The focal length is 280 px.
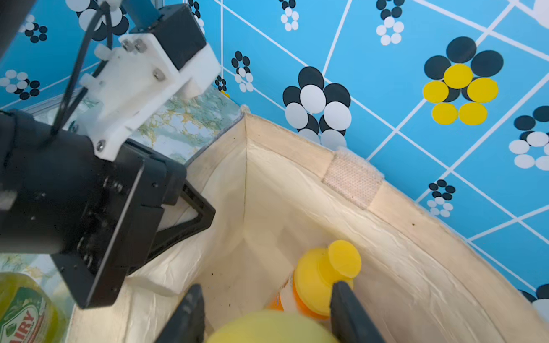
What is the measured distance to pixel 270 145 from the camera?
23.9 centimetres

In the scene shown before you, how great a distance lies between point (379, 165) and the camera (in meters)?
0.540

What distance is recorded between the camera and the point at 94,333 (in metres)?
0.159

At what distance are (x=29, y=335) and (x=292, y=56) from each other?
0.505 m

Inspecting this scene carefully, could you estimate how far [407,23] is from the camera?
39.0 centimetres

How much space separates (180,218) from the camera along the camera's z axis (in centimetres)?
18.3

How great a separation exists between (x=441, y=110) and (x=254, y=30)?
34.8 cm

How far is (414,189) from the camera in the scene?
1.732 ft

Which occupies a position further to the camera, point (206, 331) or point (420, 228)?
point (206, 331)

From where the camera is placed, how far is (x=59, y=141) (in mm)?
114

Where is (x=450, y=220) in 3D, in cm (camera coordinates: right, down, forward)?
(30.6, 7.8, 52.7)

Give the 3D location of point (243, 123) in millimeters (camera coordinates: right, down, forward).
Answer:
(-25, -38, 227)

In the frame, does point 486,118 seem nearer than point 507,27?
No

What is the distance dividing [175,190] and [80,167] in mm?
42

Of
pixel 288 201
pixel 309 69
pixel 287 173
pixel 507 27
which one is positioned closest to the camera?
pixel 287 173

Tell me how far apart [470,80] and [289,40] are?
0.928 ft

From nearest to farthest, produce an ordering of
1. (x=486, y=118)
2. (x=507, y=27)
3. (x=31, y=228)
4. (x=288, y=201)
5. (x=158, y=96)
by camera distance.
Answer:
(x=31, y=228), (x=158, y=96), (x=288, y=201), (x=507, y=27), (x=486, y=118)

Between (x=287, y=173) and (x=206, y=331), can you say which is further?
(x=206, y=331)

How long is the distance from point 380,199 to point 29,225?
21.0 centimetres

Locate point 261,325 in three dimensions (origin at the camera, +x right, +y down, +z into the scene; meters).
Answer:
(-0.004, 0.038, 0.080)

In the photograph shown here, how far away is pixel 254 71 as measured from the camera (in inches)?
22.94

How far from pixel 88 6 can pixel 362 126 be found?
59.1cm

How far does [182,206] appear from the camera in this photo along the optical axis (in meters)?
0.180
